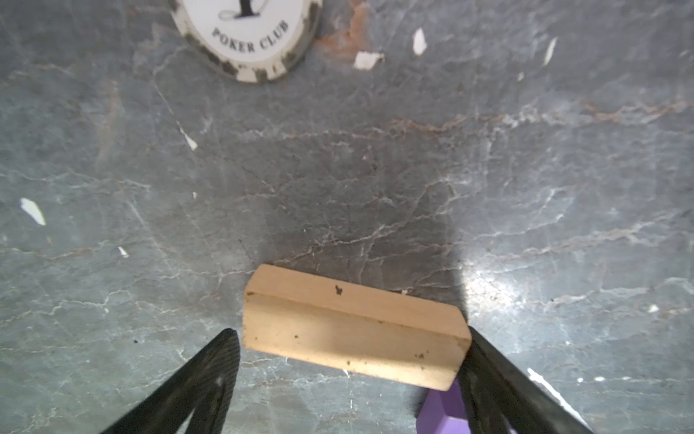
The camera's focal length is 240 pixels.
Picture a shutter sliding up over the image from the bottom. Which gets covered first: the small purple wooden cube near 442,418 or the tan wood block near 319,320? the small purple wooden cube
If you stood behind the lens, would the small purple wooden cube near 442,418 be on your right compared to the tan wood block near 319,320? yes
